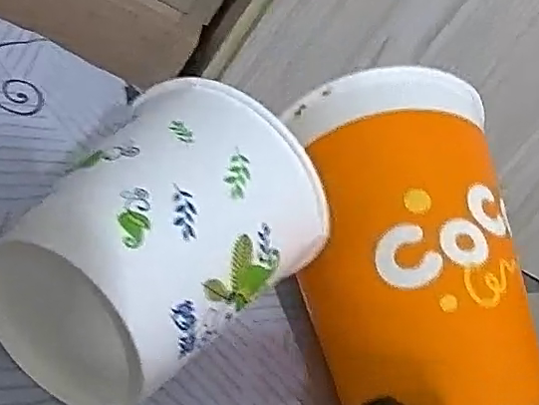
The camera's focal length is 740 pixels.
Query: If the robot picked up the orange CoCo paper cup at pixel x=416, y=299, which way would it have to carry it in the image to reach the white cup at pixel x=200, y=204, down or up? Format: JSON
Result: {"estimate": "up"}
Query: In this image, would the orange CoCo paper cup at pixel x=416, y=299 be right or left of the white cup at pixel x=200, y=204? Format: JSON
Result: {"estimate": "right"}
